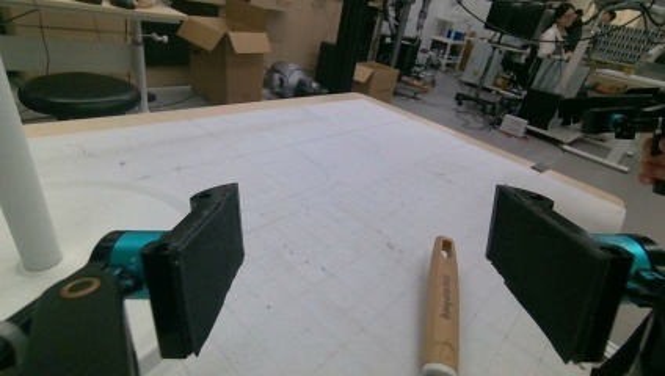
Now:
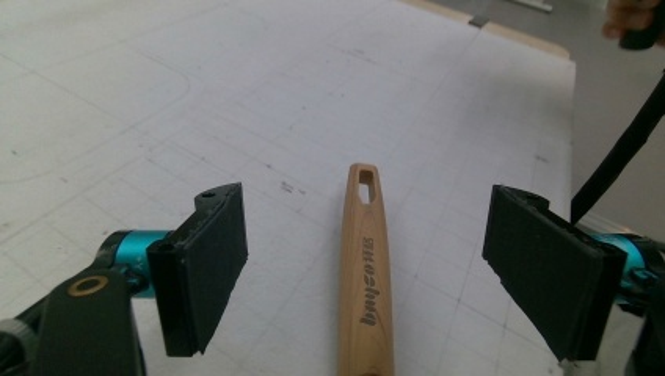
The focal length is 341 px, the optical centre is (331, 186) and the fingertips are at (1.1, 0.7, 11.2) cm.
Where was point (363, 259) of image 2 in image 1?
[443, 285]
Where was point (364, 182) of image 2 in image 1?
[444, 249]
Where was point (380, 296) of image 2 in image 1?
[453, 306]
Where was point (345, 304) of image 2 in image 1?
[431, 307]
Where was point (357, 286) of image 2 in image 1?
[439, 297]
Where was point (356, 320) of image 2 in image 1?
[437, 315]
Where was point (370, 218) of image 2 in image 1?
[449, 265]
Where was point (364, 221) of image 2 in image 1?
[445, 266]
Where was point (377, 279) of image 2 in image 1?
[451, 297]
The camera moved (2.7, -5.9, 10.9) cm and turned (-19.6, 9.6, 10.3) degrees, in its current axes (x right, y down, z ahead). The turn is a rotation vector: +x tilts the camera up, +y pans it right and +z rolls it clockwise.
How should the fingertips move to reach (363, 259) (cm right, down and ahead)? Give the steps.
Same point in image 1: (443, 285)
Lens distortion: small
With the camera's turn undone = (443, 285) rotated by (19.6, -9.6, -10.3) degrees = (384, 149)
Disparity in y = 149 - 259 = -110 px
Pixels from centre = 149 - 186 = -37 px
Depth = (focal length × move down - pixels from centre × move ahead) / disparity = (341 × (-5.9) - (-37) × 10.9) / (-110) = (-2011.9 - (-403.3)) / (-110) = -1608.6 / (-110) = 14.6 cm
Right of the camera = (x - centre x) × depth / focal length = (363 - 331) × 14.6 / 341 = 1.4 cm
Down from the camera = (y - centre y) × depth / focal length = (259 - 186) × 14.6 / 341 = 3.1 cm
From the fingertips = (right, down, depth) - fingertips = (1.4, 3.1, 14.6) - (1.1, 0.7, 11.2) = (0.3, 2.4, 3.4) cm
Between the fingers? no
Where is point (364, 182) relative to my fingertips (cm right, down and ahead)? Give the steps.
Same point in image 1: (444, 249)
Lens distortion: small
With the camera's turn undone = (444, 249) rotated by (19.6, -9.6, -10.3) degrees = (382, 116)
Disparity in y = 116 - 182 = -66 px
Pixels from centre = 116 - 186 = -70 px
Depth = (focal length × move down - pixels from centre × move ahead) / disparity = (341 × (-5.9) - (-70) × 10.9) / (-66) = (-2011.9 - (-763)) / (-66) = -1248.9 / (-66) = 18.9 cm
Right of the camera = (x - centre x) × depth / focal length = (364 - 331) × 18.9 / 341 = 1.8 cm
Down from the camera = (y - centre y) × depth / focal length = (182 - 186) × 18.9 / 341 = -0.2 cm
From the fingertips = (right, down, depth) - fingertips = (1.8, -0.2, 18.9) - (1.1, 0.7, 11.2) = (0.7, -0.9, 7.7) cm
Between the fingers? no
